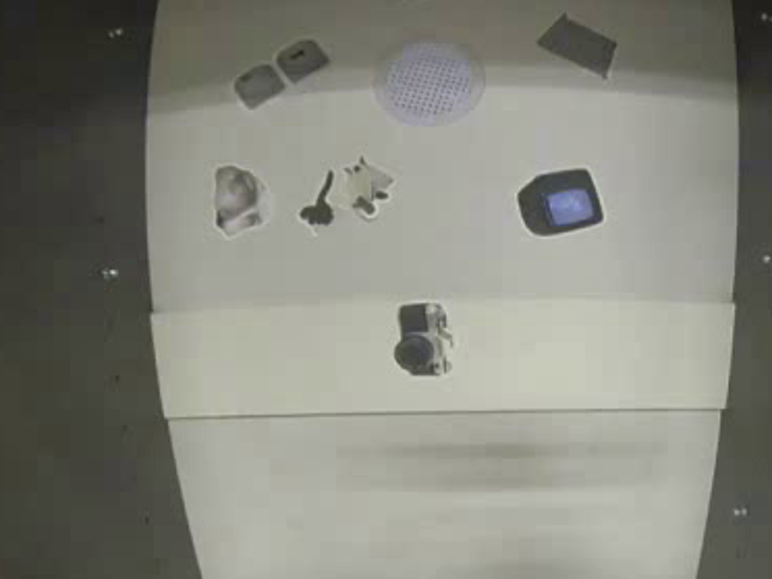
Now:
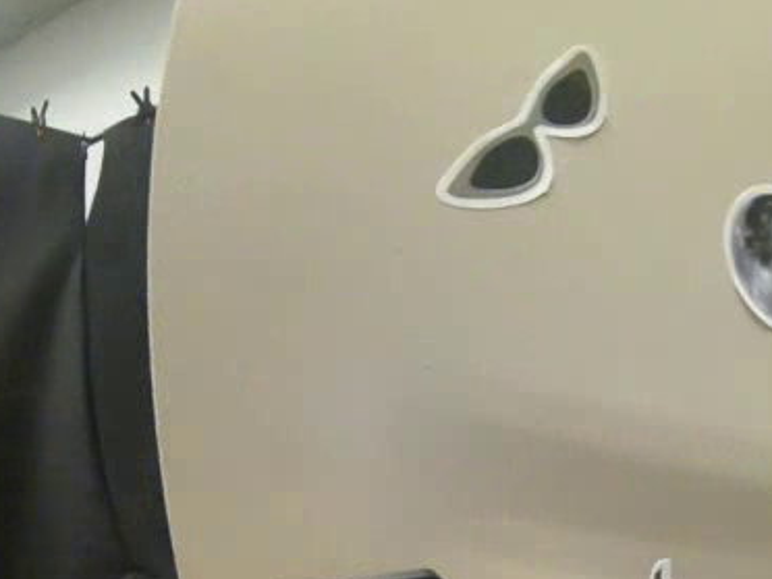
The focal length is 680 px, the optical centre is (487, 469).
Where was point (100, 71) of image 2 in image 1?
out of view
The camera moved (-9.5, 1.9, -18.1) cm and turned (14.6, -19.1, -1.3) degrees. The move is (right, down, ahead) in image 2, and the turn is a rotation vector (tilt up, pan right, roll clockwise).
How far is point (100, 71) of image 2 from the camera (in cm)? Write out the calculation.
In image 1: out of view, so can't triangulate
Depth by eye ≈ 109.3 cm
